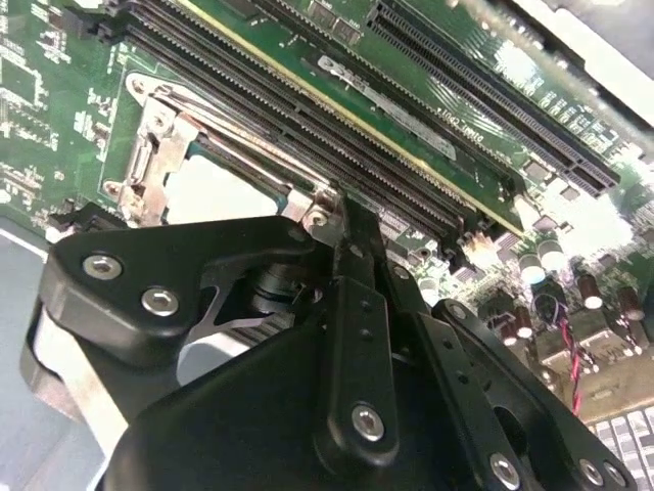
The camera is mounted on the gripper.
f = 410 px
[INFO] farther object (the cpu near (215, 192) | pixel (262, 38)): cpu near (215, 192)
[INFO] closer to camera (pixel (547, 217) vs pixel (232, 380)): pixel (232, 380)
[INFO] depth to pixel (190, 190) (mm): 164
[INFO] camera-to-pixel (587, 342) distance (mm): 159
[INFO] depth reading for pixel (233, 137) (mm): 149
